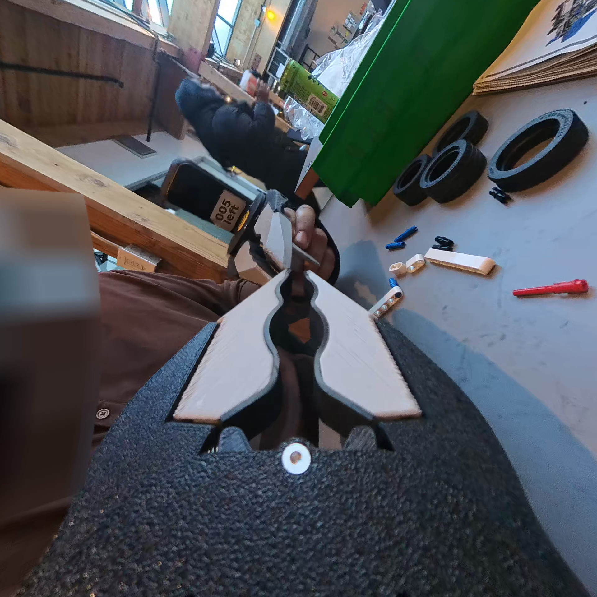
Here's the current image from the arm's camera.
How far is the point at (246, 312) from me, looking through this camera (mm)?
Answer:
101mm.
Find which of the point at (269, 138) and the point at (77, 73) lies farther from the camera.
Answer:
The point at (77, 73).
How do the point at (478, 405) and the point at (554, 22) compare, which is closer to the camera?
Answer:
The point at (478, 405).
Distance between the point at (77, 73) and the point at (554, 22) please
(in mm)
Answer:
4579mm.
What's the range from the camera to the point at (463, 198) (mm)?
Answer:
196mm.
